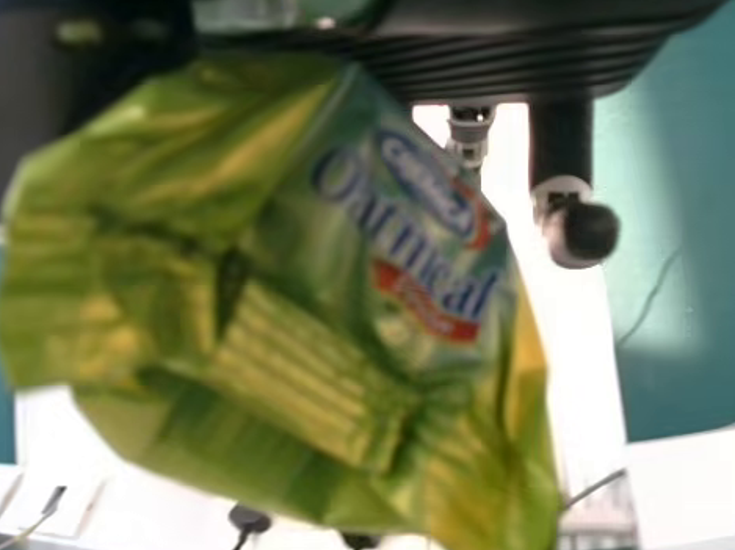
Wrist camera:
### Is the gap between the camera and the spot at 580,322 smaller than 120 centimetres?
yes

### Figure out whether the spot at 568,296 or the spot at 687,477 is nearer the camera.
the spot at 687,477

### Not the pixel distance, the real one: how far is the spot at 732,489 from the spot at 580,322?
22.8 centimetres

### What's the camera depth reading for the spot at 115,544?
59.2 centimetres

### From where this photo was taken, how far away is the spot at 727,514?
40.7 centimetres

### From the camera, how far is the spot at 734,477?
43.3 centimetres

